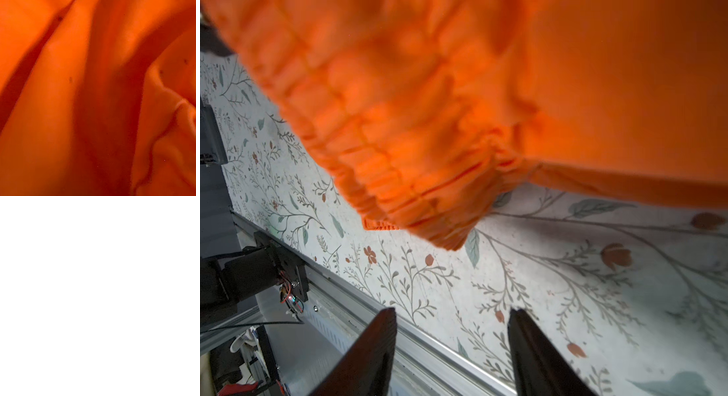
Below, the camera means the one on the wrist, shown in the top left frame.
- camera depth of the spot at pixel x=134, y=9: 9.9 cm
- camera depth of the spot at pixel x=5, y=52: 11.1 cm
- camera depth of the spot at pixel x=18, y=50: 11.3 cm
